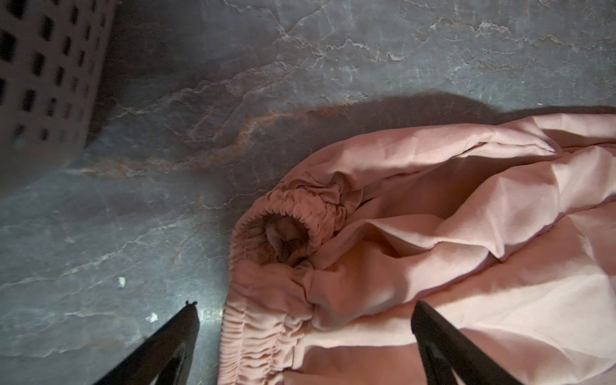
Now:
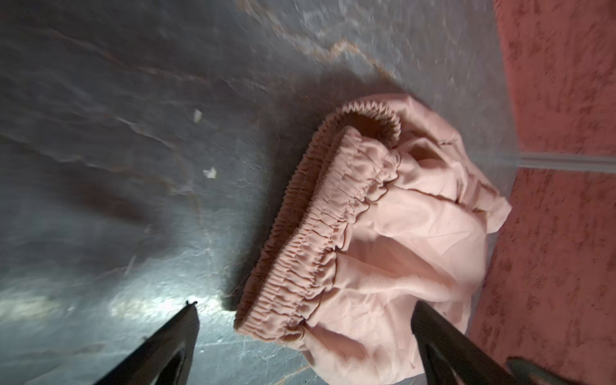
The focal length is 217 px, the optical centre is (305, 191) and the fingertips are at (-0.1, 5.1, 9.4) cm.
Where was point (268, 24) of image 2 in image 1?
[153, 171]
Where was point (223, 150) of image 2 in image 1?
[156, 296]
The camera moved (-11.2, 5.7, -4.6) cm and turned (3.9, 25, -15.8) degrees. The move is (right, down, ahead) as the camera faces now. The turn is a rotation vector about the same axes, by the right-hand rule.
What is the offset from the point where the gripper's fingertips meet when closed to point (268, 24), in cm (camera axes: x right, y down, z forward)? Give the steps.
Match in image 1: (153, 171)
Lens distortion: small
Corrected for the turn = (153, 171) rotated by (-3.9, -25, 15.8) degrees = (-43, 96)
Shift in x = -43 − 268 = -311 px
Pixels from centre = -43 − 305 = -348 px
Depth = (focal length × move right − pixels from centre × move ahead) / shift = (217 × (-11.2) − (-348) × (-4.6)) / (-311) = (-2430.4 − 1600.8) / (-311) = -4031.2 / (-311) = 13.0 cm
Right of the camera ≈ -2.2 cm
Down from the camera ≈ -9.3 cm
Offset = (right, down, depth) − fingertips = (-2.2, -9.3, 13.0) − (-0.1, 5.1, 9.4) = (-2.1, -14.4, 3.6) cm
Between the fingers? no
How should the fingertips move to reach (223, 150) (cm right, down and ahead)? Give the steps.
Match in image 1: (156, 296)
Lens distortion: small
Corrected for the turn = (156, 296) rotated by (-3.9, -25, 15.8) degrees = (-134, 299)
Shift in x = -134 − 223 = -357 px
Pixels from centre = -134 − 305 = -439 px
Depth = (focal length × move right − pixels from centre × move ahead) / shift = (217 × (-11.2) − (-439) × (-4.6)) / (-357) = (-2430.4 − 2019.4) / (-357) = -4449.8 / (-357) = 12.5 cm
Right of the camera ≈ -4.7 cm
Down from the camera ≈ -2.2 cm
Offset = (right, down, depth) − fingertips = (-4.7, -2.2, 12.5) − (-0.1, 5.1, 9.4) = (-4.6, -7.3, 3.1) cm
Between the fingers? no
